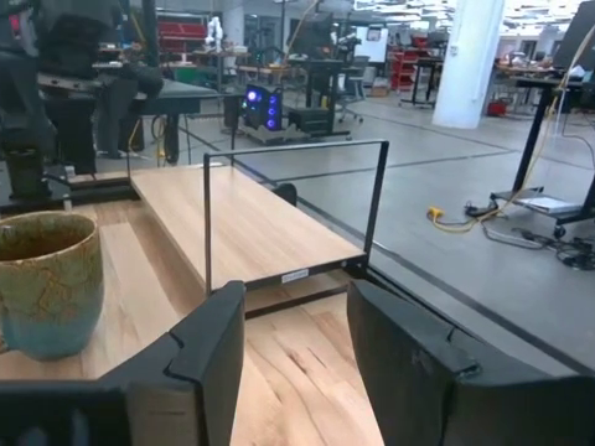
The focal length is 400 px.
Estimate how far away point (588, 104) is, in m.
2.502
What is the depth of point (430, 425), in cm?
6.5
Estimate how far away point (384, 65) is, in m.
5.725
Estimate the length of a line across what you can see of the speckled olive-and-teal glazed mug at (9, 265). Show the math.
True span ≈ 11.6 cm
Edge pixels: (9, 218), (9, 349)
Apparent span = 349 - 218 = 131 px
